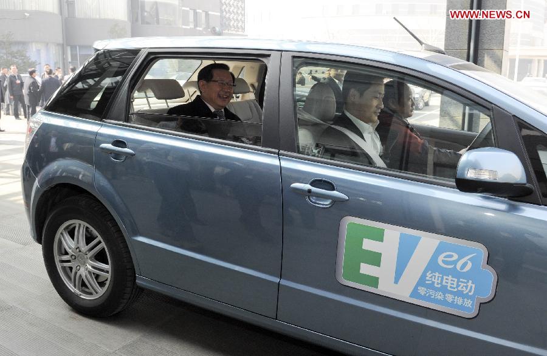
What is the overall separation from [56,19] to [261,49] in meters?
44.2

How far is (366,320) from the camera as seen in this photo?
2.15 meters

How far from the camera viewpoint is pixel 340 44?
238cm

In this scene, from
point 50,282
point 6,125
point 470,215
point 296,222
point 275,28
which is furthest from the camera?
point 6,125

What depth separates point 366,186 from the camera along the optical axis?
6.95 feet

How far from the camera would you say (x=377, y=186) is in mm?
2102

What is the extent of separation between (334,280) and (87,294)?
67.4 inches

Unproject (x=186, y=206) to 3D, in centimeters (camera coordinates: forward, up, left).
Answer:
(259, -14, 42)

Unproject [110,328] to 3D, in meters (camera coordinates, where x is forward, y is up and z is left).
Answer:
(3.12, -0.88, 0.95)

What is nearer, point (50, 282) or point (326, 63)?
point (326, 63)

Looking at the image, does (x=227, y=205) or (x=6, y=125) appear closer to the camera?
(x=227, y=205)

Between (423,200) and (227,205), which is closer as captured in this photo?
(423,200)

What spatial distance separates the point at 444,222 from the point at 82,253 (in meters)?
2.11

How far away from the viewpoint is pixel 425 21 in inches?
348

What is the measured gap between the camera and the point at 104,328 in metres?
3.11

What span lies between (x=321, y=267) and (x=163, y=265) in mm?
948

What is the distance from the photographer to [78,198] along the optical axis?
302cm

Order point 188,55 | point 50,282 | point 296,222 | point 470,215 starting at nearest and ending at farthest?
point 470,215
point 296,222
point 188,55
point 50,282

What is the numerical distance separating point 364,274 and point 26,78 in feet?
50.1

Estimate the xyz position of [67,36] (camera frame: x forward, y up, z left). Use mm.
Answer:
(43594, 11538, 16799)

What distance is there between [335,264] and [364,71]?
0.82 metres

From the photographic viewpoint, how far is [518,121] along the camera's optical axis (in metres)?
1.93

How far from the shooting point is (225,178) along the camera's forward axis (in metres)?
2.46
